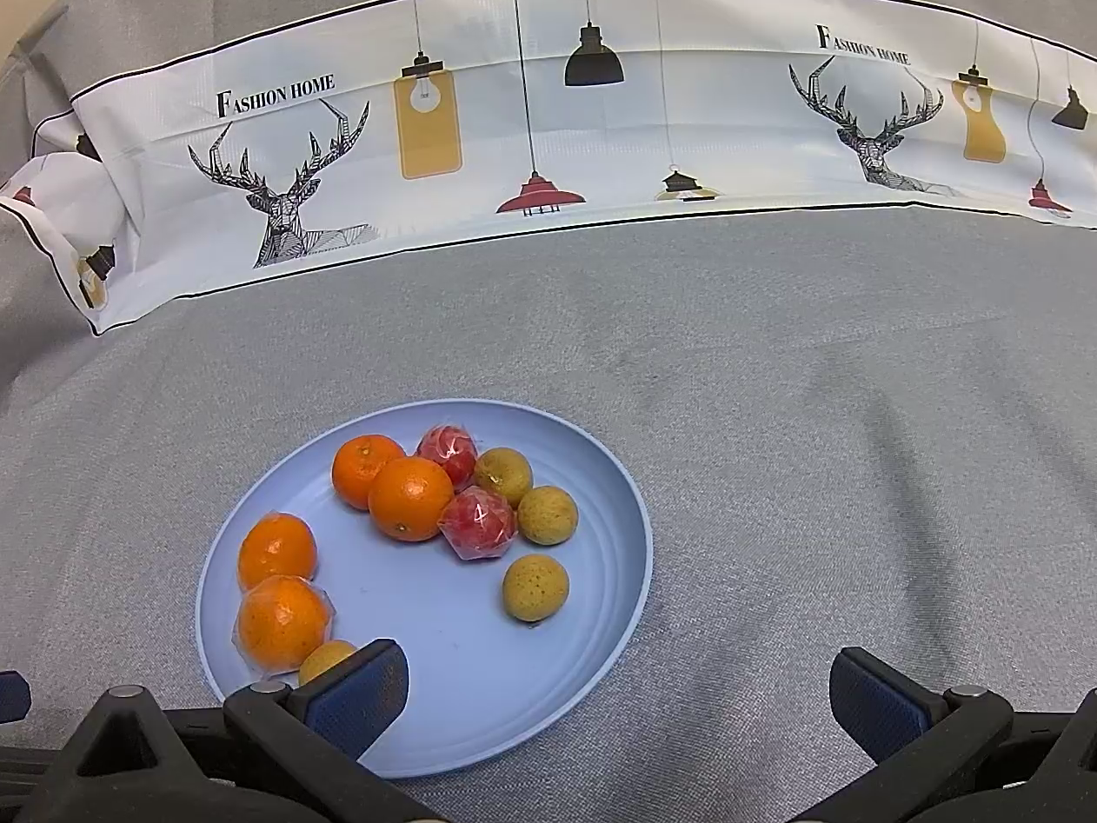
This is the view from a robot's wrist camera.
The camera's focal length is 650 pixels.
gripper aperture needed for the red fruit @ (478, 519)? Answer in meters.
Roughly 0.030 m

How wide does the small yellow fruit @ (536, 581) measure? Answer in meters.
Roughly 0.026 m

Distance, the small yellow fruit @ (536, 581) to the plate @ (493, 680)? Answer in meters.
Roughly 0.042 m

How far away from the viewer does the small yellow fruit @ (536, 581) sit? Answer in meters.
Roughly 0.247 m

